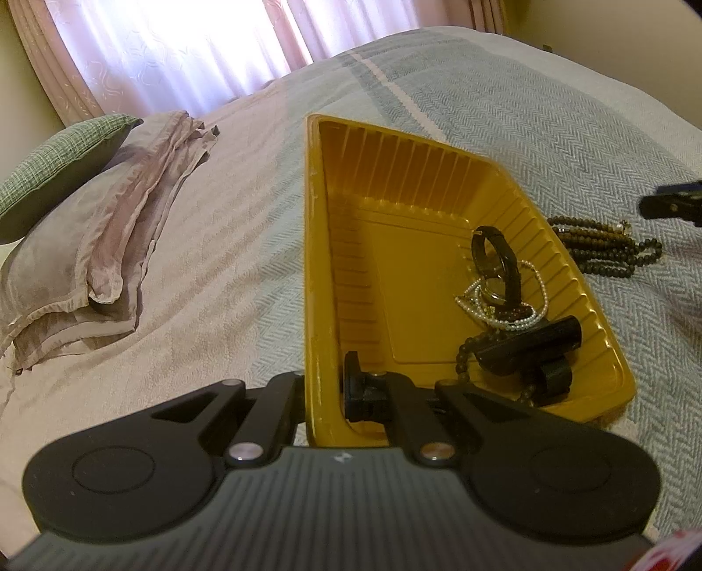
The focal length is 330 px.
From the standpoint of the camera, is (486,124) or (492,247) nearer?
(492,247)

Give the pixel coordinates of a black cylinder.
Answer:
[531, 345]

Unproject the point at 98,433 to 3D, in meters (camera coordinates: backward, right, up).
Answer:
(-0.052, -0.056, -0.034)

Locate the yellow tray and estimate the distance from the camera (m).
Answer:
[314, 263], 0.142 m

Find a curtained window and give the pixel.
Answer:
(189, 48)

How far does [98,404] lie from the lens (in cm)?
30.2

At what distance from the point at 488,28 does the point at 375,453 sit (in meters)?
2.204

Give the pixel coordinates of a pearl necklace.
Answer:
[506, 325]

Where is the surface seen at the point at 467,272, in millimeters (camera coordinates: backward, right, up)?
(-262, 103, 11)

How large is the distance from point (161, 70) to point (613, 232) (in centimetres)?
206.1

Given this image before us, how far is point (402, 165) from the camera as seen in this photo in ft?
0.920

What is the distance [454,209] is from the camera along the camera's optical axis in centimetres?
31.2

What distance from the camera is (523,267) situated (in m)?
0.247

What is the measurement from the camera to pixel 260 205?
0.455 metres

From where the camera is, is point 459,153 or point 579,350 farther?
point 459,153

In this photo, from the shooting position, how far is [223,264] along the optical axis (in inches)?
15.31

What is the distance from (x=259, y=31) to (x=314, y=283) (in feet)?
5.988

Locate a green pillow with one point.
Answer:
(57, 167)

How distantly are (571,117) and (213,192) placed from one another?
0.647m

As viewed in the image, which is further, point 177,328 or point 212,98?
point 212,98

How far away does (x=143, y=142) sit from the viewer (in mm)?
602

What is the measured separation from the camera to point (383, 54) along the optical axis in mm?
866

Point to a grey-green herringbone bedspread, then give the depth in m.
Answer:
(504, 118), 0.431 m
